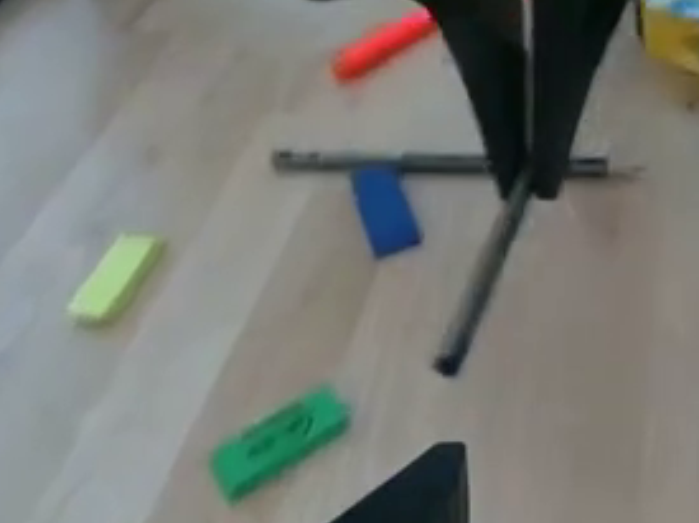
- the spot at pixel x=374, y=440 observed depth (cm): 28.4
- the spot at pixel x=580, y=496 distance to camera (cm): 24.4
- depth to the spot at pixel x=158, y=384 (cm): 33.5
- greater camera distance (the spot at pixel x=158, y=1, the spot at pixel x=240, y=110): spot at pixel x=158, y=1
